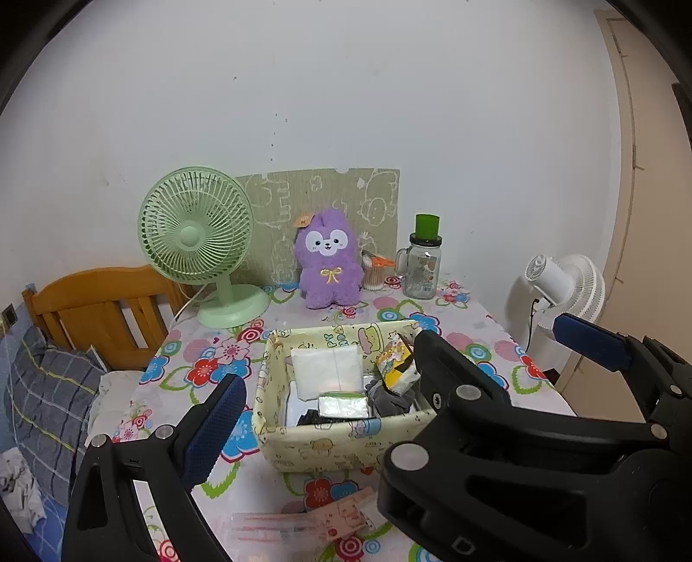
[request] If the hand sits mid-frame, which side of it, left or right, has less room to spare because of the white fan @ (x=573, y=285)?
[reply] Right.
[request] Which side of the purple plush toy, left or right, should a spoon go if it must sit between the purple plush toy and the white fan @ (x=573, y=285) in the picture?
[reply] Right.
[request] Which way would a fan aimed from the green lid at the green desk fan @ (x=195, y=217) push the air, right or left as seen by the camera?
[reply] Left.
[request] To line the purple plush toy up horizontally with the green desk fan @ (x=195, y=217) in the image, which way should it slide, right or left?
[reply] Left.
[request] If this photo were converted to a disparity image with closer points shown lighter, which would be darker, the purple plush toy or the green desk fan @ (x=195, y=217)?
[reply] The purple plush toy.
